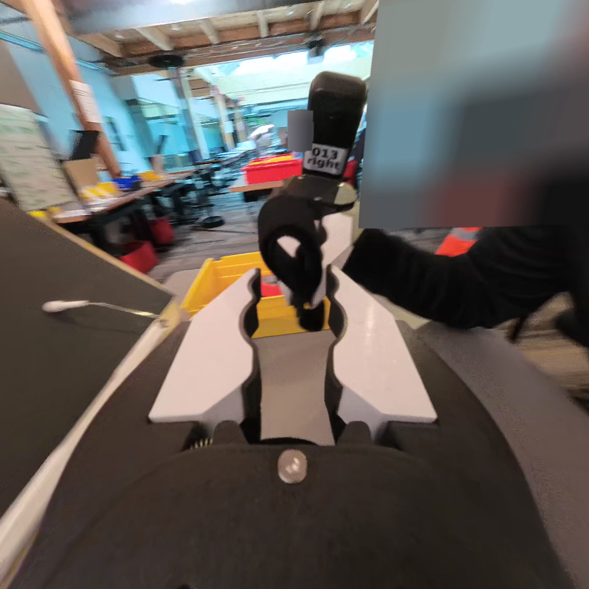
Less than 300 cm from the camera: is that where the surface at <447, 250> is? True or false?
True
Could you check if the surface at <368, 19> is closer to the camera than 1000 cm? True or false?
True
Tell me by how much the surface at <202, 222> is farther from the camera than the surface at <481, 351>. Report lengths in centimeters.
330.6
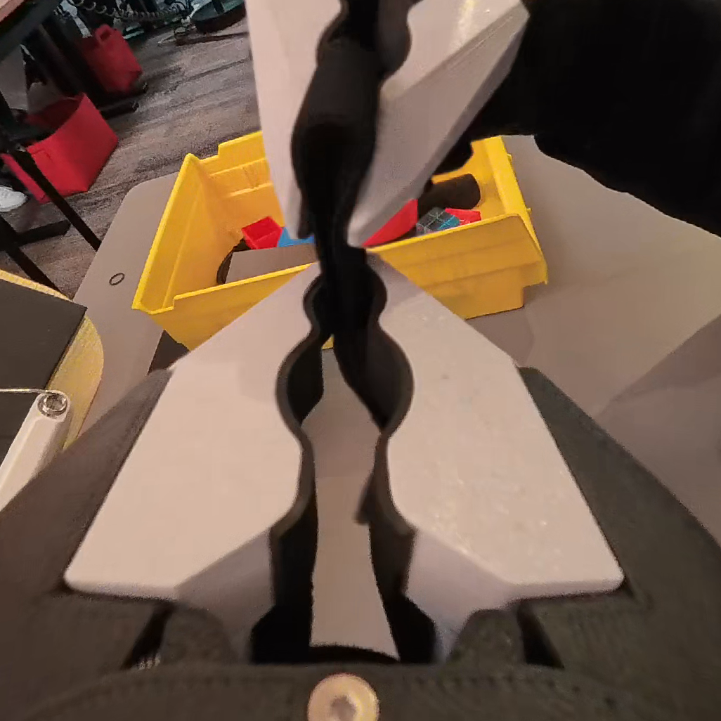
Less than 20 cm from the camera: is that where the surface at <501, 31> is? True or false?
True
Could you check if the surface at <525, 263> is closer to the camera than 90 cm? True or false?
True
